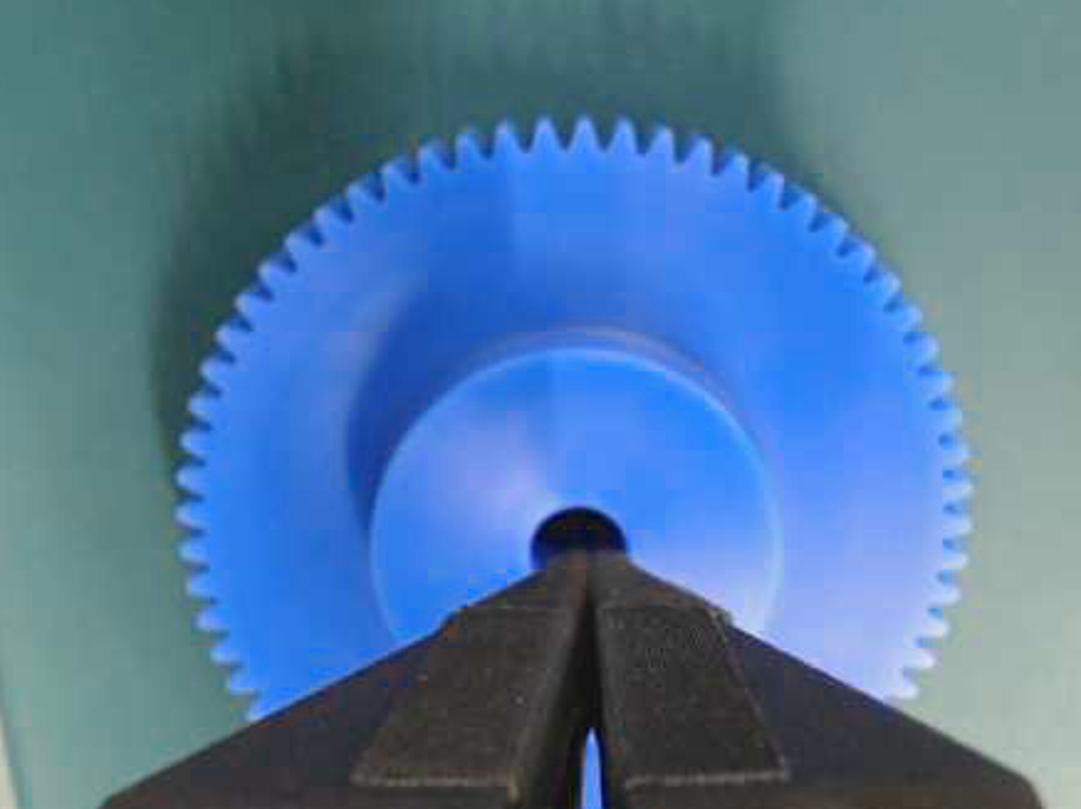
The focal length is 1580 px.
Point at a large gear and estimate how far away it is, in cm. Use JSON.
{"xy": [513, 332], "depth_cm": 19.5}
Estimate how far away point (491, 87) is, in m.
0.20
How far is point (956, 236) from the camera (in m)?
0.21
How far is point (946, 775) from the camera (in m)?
0.10
